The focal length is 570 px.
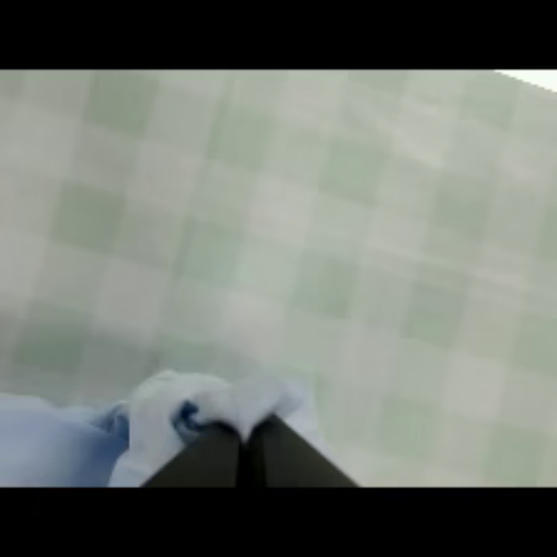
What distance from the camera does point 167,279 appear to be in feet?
1.205

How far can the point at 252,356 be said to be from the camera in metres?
0.373

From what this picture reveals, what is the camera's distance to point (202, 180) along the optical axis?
0.373m

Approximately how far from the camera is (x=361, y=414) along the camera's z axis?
1.252ft

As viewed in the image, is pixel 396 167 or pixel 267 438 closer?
pixel 267 438

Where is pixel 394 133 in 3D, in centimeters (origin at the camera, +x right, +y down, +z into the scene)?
(10.5, -12.1, 39.1)

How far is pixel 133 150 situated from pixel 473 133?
0.771ft

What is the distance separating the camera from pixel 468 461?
0.390 metres

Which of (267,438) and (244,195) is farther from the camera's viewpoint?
(244,195)

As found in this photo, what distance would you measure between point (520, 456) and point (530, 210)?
0.172m

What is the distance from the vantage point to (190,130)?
373mm

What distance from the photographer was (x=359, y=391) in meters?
0.382

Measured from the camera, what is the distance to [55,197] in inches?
14.16

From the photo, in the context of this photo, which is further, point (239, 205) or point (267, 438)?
point (239, 205)

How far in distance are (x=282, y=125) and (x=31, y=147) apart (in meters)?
0.163

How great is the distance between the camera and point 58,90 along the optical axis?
364mm

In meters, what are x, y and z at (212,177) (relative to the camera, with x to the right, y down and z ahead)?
(-0.019, -0.087, 0.374)

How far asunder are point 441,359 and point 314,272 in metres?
0.106

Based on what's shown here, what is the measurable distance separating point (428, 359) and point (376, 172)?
13.2 centimetres

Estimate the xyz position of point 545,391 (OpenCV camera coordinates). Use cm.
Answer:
(21.2, 5.7, 40.0)

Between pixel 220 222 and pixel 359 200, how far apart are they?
0.096 m
